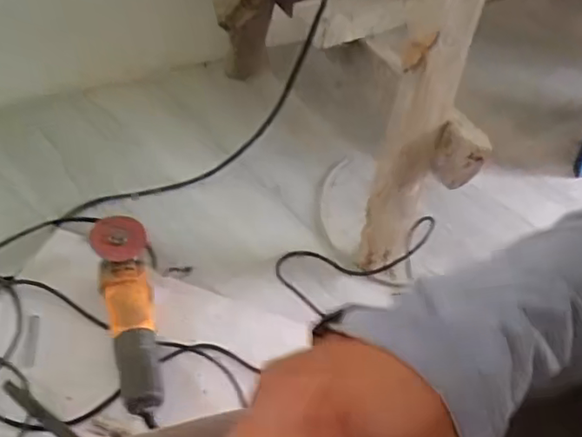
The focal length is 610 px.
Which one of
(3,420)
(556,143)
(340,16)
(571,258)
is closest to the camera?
(571,258)

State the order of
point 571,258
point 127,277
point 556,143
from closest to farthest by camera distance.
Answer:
point 571,258, point 127,277, point 556,143

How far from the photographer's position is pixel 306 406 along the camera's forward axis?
20.1cm

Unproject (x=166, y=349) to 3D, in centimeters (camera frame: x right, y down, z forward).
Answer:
(-17.9, 18.8, 86.6)

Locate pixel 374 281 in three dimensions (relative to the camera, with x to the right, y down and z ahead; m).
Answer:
(0.142, 0.108, 1.028)

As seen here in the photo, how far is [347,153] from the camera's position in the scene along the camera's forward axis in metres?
1.186

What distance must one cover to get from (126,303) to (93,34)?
81.3 cm

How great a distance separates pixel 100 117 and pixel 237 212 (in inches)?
12.93

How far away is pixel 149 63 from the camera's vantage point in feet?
5.036

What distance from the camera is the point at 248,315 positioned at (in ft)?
3.074

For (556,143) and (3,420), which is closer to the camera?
(3,420)

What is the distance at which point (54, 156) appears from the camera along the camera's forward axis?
105.4 centimetres

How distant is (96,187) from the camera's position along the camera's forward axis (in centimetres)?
110.1

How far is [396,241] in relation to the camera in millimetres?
1023

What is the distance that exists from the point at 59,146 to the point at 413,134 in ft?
1.980

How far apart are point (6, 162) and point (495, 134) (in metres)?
1.228

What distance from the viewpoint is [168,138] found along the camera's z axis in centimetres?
123.1

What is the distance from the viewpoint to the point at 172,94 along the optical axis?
59.23 inches

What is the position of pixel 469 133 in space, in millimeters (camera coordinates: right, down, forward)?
(263, -125, 895)

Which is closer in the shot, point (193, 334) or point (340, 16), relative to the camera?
point (193, 334)

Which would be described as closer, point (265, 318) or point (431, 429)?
point (431, 429)

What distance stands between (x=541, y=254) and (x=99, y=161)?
0.962m

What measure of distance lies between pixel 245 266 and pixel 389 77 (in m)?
0.433
